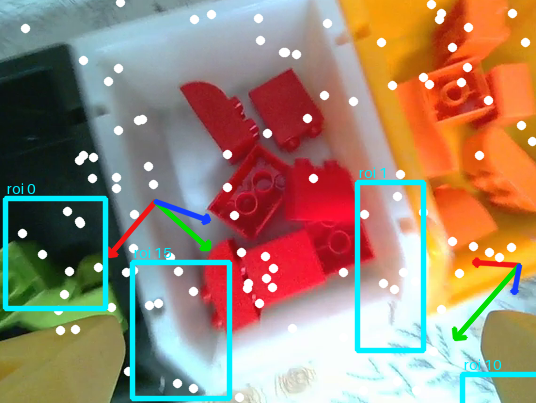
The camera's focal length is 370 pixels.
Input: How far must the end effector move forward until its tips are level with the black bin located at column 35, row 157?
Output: 143 mm.
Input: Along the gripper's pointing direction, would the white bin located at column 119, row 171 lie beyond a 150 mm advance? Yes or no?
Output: No.
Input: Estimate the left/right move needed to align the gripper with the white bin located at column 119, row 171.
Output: 77 mm to the left.
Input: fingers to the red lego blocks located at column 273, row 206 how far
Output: 119 mm.
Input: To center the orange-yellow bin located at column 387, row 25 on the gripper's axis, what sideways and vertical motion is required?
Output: 51 mm to the right / 68 mm up.
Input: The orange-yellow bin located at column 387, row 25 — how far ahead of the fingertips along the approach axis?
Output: 166 mm.
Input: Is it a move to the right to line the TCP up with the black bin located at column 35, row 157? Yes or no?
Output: No.
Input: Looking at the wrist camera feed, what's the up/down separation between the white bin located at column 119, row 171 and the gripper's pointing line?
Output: 13 mm up.
